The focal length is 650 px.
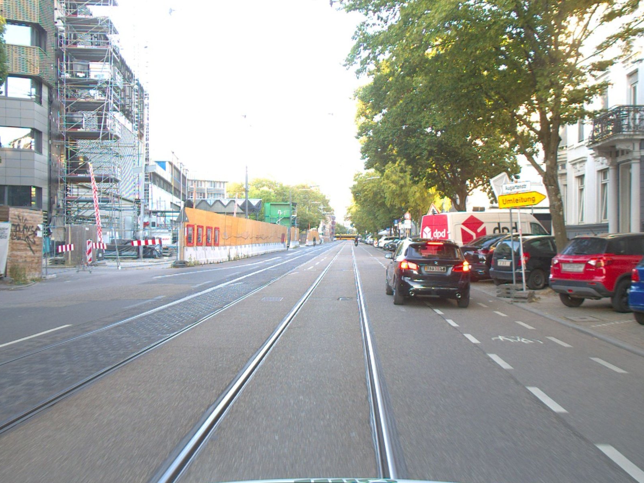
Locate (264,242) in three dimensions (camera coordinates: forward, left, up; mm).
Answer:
(64266, 5711, -140)

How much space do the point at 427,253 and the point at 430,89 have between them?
6893 mm

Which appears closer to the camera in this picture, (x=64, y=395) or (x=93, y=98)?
(x=64, y=395)

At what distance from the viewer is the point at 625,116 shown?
26.0m

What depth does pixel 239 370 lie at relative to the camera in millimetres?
7593

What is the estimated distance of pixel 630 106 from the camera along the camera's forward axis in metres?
25.8

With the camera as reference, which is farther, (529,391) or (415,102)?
(415,102)

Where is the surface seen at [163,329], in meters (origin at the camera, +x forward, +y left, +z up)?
(10.88, 2.67, -1.40)

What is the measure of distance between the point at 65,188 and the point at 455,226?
111 feet

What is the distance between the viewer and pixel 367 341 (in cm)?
965

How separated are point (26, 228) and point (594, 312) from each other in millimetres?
19541

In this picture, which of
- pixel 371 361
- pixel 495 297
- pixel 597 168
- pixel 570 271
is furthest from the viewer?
pixel 597 168

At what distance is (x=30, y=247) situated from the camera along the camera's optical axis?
24.1 meters

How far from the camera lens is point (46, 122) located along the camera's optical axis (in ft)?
140

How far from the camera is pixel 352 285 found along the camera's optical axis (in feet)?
66.4

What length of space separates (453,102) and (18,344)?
624 inches

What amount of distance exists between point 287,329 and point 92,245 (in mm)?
24606

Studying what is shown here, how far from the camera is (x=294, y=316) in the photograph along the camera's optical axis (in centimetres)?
1284

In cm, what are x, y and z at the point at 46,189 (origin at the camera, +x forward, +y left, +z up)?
(4268, 1824, 328)

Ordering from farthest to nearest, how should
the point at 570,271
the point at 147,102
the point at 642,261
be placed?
1. the point at 147,102
2. the point at 570,271
3. the point at 642,261

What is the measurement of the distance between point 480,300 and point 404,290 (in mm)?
2571

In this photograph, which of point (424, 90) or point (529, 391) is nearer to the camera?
point (529, 391)

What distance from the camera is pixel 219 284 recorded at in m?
21.2
